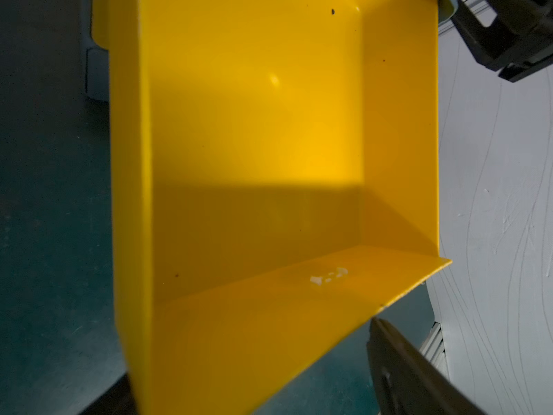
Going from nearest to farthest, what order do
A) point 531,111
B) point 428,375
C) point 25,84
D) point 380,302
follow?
point 428,375, point 380,302, point 25,84, point 531,111

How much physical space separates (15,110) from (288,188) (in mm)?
209

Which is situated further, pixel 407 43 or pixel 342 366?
pixel 342 366

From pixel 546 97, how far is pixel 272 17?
24.65 inches

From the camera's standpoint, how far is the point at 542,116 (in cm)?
44.7

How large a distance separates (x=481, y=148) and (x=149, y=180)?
702 millimetres

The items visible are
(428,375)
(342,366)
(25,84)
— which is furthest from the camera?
(342,366)

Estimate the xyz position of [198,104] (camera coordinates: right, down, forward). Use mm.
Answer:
(-42, -52, 126)

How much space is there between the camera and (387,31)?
6.81 inches

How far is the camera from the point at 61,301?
7.19 inches

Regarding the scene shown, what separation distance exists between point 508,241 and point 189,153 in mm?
699

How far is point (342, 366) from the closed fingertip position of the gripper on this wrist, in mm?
352

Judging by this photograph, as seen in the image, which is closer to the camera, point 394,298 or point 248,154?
point 394,298

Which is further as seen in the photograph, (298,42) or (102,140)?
(102,140)

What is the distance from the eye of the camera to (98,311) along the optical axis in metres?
0.195

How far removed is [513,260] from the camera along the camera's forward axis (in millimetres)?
509

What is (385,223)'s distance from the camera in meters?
0.188

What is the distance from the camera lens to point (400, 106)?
0.171 metres

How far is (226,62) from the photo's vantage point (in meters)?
0.132

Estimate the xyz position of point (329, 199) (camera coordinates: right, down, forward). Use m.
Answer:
(0.042, -0.006, 0.181)

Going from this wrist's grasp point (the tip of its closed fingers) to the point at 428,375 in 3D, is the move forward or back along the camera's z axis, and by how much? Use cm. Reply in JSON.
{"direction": "back", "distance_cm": 3.3}

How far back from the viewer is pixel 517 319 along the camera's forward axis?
0.519m

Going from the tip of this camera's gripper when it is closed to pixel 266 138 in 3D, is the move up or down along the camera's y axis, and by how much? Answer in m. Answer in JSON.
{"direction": "up", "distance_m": 0.090}

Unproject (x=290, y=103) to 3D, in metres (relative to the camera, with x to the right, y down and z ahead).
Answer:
(0.010, -0.067, 0.157)

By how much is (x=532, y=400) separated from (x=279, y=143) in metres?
0.829

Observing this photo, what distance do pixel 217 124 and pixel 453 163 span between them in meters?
0.650

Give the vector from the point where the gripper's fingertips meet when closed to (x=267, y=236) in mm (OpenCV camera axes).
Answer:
(-9, -31, 56)
